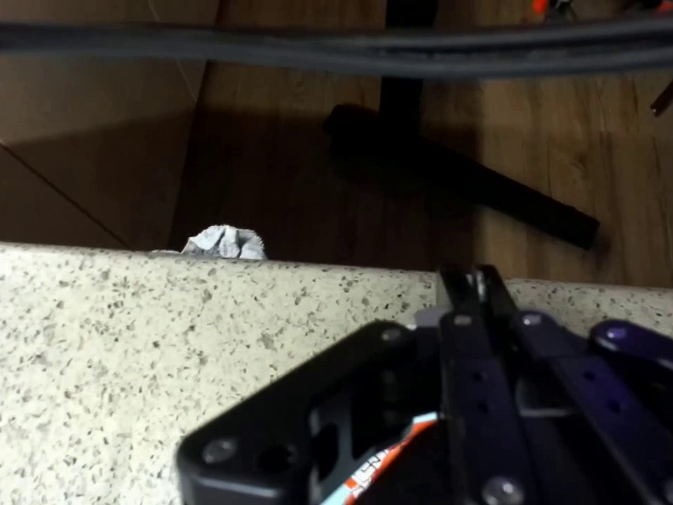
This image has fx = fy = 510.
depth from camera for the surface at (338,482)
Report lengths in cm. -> 10.4
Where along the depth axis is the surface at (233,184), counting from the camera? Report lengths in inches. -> 48.0
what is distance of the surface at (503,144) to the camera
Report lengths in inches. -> 49.2
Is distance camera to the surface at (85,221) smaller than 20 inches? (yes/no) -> no
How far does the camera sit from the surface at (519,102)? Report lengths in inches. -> 50.8
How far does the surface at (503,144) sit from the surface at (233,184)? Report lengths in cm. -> 66.4
